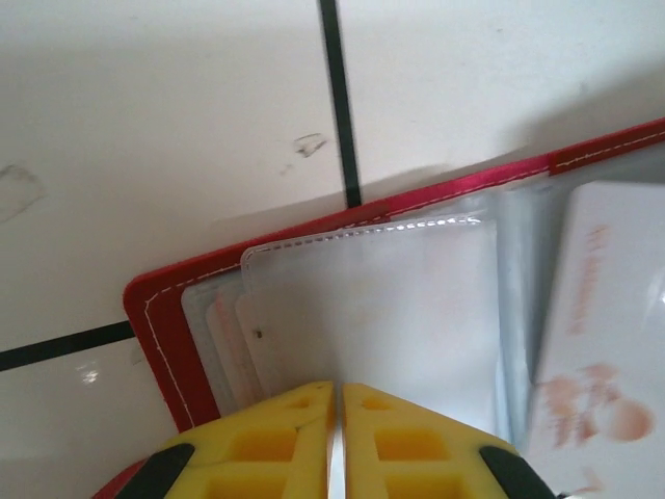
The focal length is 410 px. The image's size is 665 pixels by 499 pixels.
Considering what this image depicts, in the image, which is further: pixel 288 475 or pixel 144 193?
pixel 144 193

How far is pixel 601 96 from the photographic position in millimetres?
105

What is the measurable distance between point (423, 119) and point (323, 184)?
2.7 cm

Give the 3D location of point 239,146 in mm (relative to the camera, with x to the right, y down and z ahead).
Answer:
(-18, -21, 82)

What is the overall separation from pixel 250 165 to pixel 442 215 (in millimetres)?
43

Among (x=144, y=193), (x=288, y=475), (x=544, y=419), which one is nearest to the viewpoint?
(x=288, y=475)

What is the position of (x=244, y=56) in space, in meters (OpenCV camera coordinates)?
(-0.016, -0.037, 0.078)

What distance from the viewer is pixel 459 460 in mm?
60

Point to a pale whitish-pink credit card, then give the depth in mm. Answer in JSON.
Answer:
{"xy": [597, 323], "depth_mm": 109}

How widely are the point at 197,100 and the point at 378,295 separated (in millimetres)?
54

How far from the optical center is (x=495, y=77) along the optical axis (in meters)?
0.09

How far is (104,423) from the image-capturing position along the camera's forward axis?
0.287 ft

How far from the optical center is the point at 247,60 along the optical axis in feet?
0.26

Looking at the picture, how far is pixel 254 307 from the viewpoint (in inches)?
3.38

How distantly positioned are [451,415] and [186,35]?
10.4cm

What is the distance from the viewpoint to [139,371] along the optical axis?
8.7cm

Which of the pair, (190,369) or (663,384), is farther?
(663,384)

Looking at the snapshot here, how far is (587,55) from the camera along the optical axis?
10.0cm
